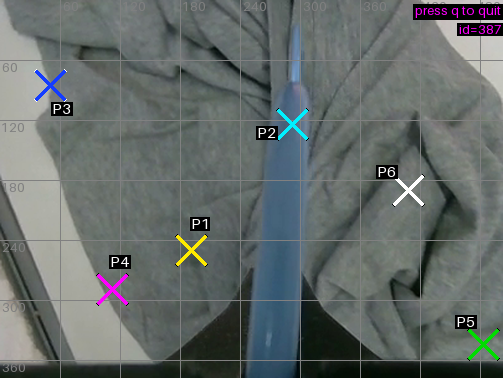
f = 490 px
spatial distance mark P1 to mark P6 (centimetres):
14.6
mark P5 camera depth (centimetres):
25.4
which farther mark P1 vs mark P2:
mark P1
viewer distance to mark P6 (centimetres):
25.1
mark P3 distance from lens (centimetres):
36.7
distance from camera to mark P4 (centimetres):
32.7
